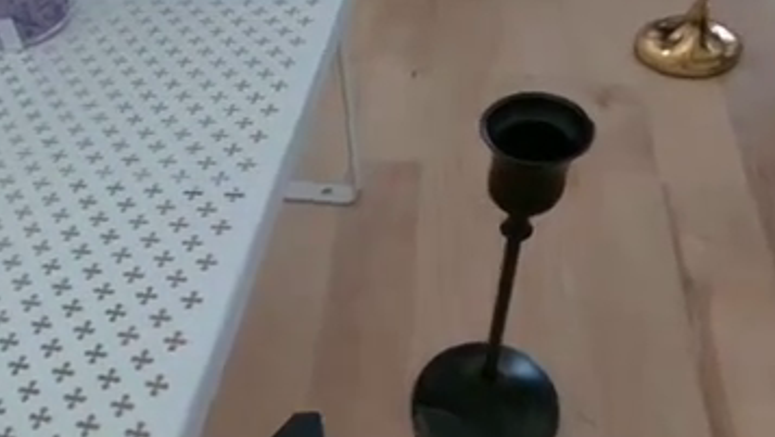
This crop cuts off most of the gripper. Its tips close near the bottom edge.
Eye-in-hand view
How far to the side of the end effector does the black holder near (480,383) lie?
Options: left: 77mm | right: 77mm
-> right: 77mm
Give me the range from the camera to the black holder near (480,383).
Options: 813mm | 522mm | 335mm
-> 335mm
